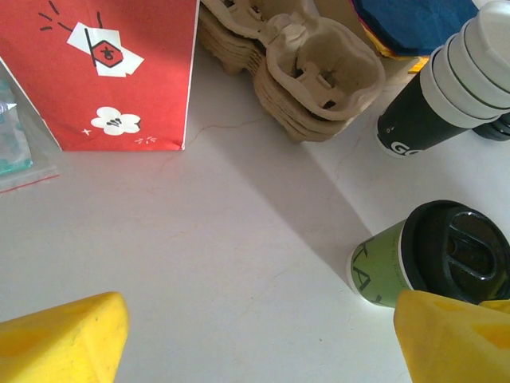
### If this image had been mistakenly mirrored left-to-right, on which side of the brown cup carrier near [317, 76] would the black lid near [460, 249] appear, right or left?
Left

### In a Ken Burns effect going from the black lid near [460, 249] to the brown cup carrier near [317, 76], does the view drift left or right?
Left

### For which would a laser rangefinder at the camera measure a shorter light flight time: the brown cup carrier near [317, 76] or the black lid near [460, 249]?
The black lid

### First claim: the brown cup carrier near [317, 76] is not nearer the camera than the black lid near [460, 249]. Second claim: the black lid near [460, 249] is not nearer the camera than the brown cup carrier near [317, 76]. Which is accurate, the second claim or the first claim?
The first claim

